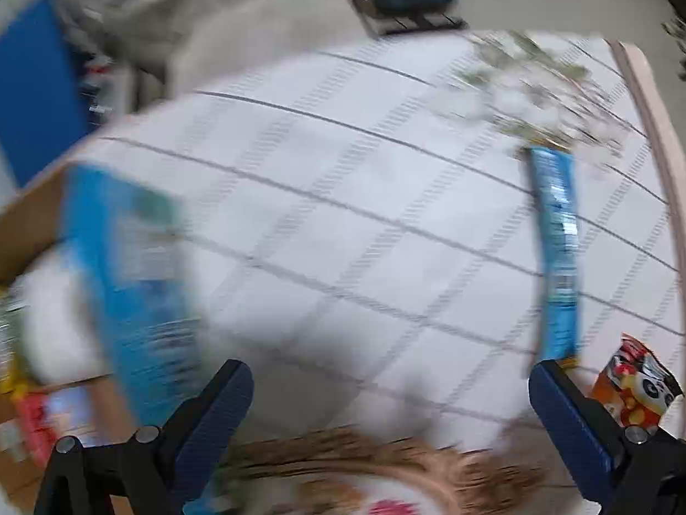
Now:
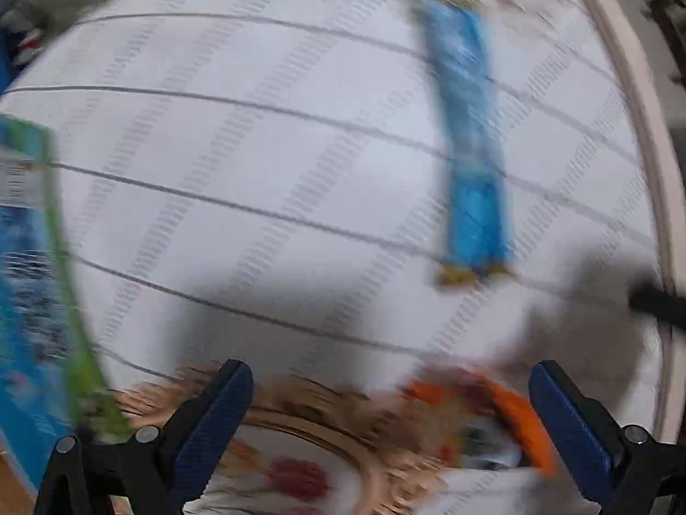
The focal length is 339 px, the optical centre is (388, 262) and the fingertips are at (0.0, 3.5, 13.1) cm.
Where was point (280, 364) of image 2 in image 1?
[397, 429]
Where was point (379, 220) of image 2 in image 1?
[489, 325]
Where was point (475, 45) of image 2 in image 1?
[568, 186]
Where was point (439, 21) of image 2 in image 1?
[540, 160]
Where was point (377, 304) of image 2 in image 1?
[480, 386]
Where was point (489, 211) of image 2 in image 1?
[571, 322]
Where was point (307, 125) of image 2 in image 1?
[433, 244]
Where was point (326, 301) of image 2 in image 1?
[438, 382]
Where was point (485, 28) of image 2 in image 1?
[573, 165]
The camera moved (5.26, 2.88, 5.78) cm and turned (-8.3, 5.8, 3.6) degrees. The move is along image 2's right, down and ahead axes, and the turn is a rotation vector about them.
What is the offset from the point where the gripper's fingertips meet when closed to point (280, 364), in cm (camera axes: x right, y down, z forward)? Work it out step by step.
Same point in image 1: (397, 429)
Lens distortion: too large to triangulate
Depth by eye ~ 18.0 cm
Right of the camera ~ -6.2 cm
Down from the camera ~ 5.8 cm
Offset = (right, down, depth) - fingertips = (-6.2, 5.8, 18.0) - (0.0, 3.5, 13.1) = (-6.2, 2.3, 4.9) cm
Would the fingertips close on that exact spot? no
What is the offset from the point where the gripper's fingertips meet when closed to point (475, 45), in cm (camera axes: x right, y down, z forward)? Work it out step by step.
Same point in image 1: (568, 186)
Lens distortion: too large to triangulate
Depth by eye ~ 15.8 cm
Right of the camera ~ 4.9 cm
Down from the camera ~ -12.2 cm
Offset = (right, down, depth) - fingertips = (4.9, -12.2, 15.8) - (0.0, 3.5, 13.1) = (4.9, -15.7, 2.7) cm
Would the fingertips close on that exact spot? no
